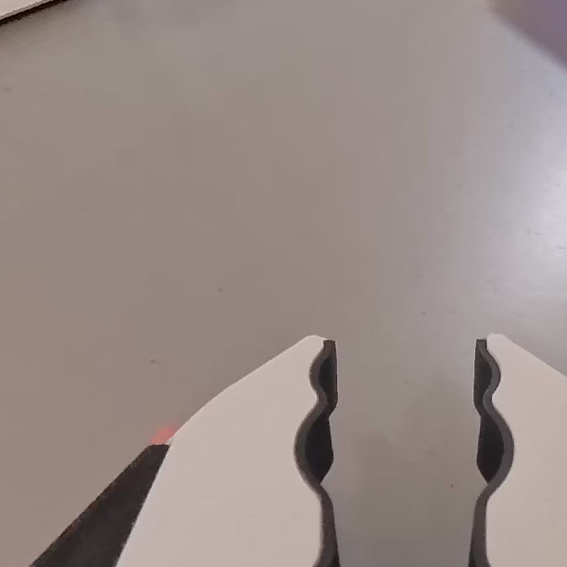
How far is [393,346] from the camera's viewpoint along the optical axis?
217mm

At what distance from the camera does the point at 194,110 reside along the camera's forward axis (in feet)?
0.960

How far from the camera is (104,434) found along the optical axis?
0.199 metres

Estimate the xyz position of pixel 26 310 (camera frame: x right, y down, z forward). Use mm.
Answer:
(-85, 14, 228)

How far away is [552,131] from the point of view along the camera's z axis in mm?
293

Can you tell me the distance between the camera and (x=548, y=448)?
8.1 cm

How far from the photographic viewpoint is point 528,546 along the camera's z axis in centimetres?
6.5

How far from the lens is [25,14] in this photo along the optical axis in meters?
0.327

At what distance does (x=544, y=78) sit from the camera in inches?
12.56

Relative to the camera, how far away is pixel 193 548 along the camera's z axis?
0.075 meters
